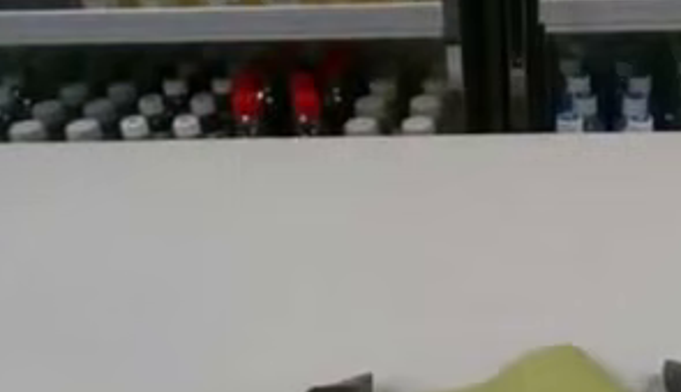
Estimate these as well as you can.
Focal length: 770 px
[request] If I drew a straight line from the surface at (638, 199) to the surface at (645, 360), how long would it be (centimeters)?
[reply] Around 9.8 cm, point to point.
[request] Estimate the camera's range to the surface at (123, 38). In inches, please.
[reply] It's 37.4 in away.
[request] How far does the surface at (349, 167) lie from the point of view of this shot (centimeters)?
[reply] It's roughly 36.1 cm from the lens.
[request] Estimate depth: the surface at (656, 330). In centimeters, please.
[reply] Somewhere near 23.2 cm.
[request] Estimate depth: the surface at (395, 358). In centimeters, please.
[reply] Looks like 24.3 cm.
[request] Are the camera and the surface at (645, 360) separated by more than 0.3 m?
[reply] no
